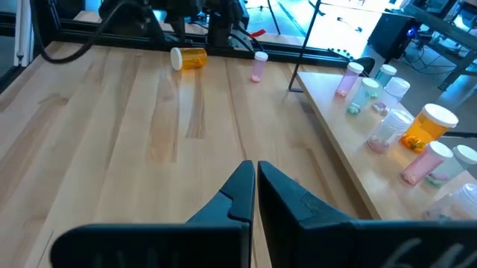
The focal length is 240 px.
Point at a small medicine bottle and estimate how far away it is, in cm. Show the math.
Location: (355, 68)
Edge pixels: (341, 96), (357, 63)
Size in pixels = sqrt((357 - 341)^2 + (96 - 63)^2) = 37 px
Real size: about 6.3 cm
Distance from the camera = focal length * real size / size in pixels = 240 * 6.3 / 37 = 40.9 cm
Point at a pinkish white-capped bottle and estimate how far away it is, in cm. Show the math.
Location: (261, 55)
Edge pixels: (254, 82), (262, 52)
Size in pixels = sqrt((262 - 254)^2 + (82 - 52)^2) = 31 px
Real size: about 6.4 cm
Distance from the camera = focal length * real size / size in pixels = 240 * 6.4 / 31 = 49.5 cm
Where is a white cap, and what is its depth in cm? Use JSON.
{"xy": [436, 112], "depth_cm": 34.1}
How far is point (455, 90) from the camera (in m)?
2.77
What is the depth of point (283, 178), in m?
0.09
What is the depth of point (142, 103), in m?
0.42
